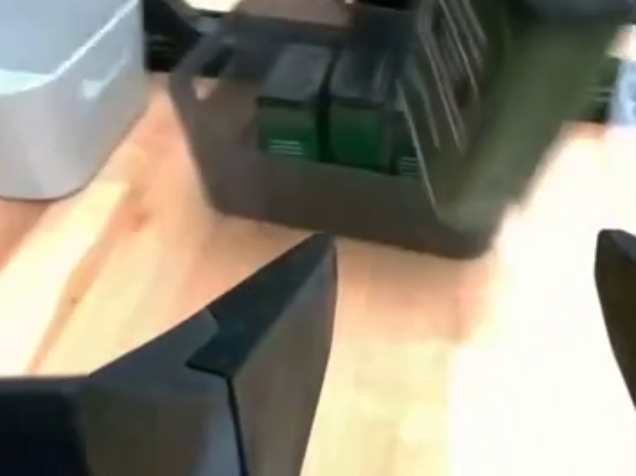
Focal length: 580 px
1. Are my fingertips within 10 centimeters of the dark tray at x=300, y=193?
no
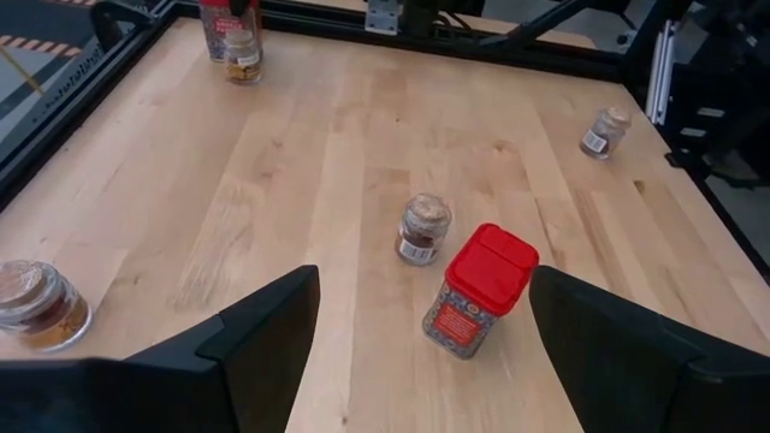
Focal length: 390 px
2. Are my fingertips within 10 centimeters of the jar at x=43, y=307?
no
